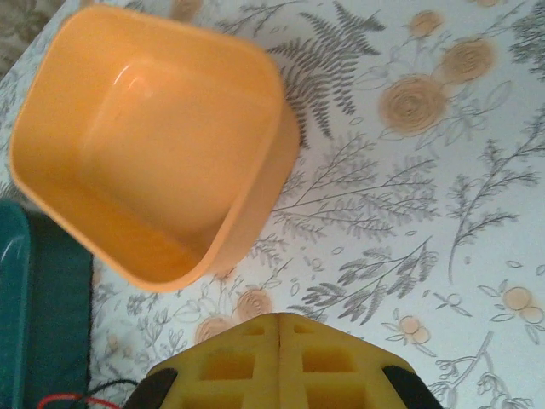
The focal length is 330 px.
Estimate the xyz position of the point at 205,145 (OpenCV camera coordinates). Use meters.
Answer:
(-0.057, -0.049, 0.275)

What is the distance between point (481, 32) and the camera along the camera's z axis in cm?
20.5

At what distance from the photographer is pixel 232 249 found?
0.673 feet

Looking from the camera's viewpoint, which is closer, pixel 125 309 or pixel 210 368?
pixel 210 368

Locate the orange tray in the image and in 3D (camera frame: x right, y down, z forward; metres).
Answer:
(145,145), at (-0.119, -0.054, 0.303)

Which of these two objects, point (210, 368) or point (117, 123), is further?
point (117, 123)

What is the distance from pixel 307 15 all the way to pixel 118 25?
15.8 cm

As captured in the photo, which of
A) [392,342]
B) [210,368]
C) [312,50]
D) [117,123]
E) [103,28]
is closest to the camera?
[210,368]

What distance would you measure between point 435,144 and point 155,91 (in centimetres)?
24.4

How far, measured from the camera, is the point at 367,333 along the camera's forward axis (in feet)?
0.670

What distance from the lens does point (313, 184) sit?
235 millimetres

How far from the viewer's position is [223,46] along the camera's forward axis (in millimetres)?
208

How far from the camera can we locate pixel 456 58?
0.686 ft

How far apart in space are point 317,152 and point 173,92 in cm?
15.0

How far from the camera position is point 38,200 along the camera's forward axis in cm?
25.3

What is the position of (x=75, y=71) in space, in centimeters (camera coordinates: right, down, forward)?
(-18.2, -12.1, 29.9)

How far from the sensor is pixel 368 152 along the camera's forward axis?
222mm

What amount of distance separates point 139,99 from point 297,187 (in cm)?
18.7
